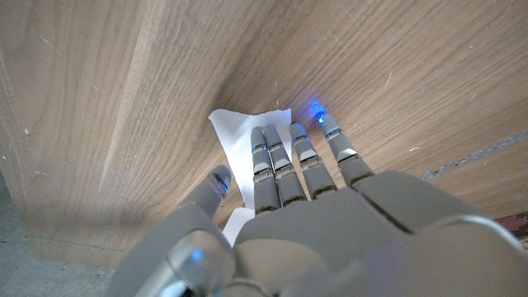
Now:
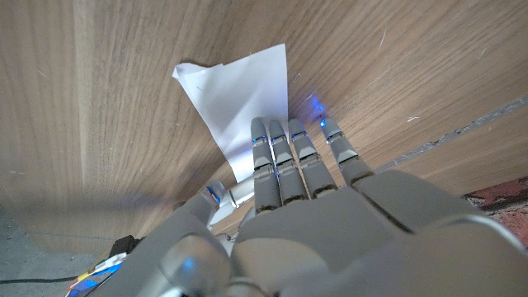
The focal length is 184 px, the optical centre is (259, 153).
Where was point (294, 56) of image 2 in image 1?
[312, 88]
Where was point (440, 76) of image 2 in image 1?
[437, 113]
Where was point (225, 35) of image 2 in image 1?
[257, 67]
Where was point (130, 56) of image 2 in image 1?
[174, 78]
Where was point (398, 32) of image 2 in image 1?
[401, 75]
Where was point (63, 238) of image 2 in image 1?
[61, 244]
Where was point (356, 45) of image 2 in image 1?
[366, 83]
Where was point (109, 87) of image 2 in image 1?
[148, 102]
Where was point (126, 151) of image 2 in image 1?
[149, 160]
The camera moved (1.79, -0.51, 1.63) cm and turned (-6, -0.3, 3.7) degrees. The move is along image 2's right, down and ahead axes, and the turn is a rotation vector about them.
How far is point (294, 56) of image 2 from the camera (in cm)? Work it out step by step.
Match in image 1: (312, 88)
Lens distortion: small, but non-square pixels can throw off triangulation
Depth by eye ≈ 14.1 cm
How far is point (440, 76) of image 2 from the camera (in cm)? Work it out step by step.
Match in image 1: (437, 113)
Lens distortion: small, but non-square pixels can throw off triangulation
Depth by eye ≈ 16.3 cm
